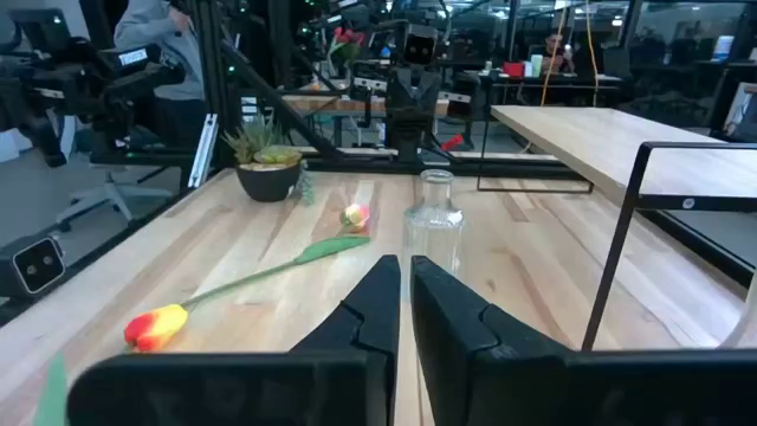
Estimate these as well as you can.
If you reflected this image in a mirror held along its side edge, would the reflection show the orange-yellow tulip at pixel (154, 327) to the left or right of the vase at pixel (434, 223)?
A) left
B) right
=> B) right
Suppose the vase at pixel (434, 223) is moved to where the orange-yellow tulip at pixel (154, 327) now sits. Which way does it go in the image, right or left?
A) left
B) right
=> A) left
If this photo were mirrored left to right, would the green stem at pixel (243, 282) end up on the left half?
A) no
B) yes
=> A) no
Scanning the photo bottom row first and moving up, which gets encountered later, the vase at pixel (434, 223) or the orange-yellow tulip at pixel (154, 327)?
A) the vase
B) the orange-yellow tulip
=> A) the vase
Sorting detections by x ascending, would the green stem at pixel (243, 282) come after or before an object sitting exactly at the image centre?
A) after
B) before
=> B) before
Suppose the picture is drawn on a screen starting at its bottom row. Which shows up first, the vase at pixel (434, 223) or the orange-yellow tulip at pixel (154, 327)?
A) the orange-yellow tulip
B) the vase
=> A) the orange-yellow tulip
